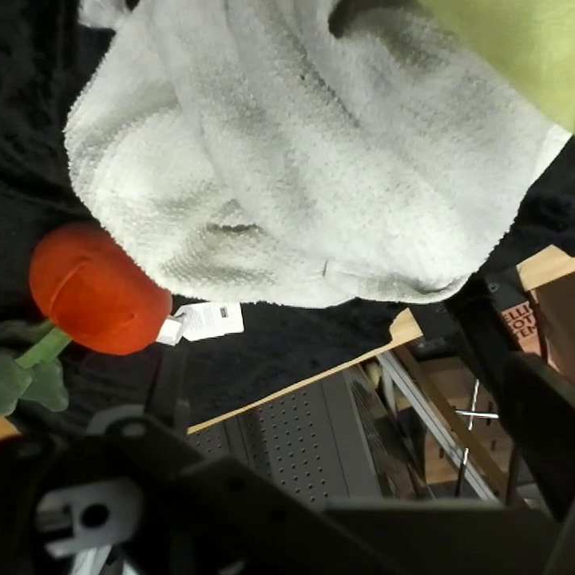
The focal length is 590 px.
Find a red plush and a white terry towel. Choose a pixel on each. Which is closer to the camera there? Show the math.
Red plush: pixel (101, 300), depth: about 31.8 cm
White terry towel: pixel (307, 164), depth: about 24.6 cm
Comparison: 24.6 < 31.8
Answer: white terry towel
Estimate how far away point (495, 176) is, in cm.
24.9
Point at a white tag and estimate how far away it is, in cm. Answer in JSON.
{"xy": [211, 318], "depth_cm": 41.6}
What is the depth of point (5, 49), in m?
0.284
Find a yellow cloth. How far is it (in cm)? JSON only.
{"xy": [562, 45], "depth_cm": 18.0}
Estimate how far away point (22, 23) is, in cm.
27.7
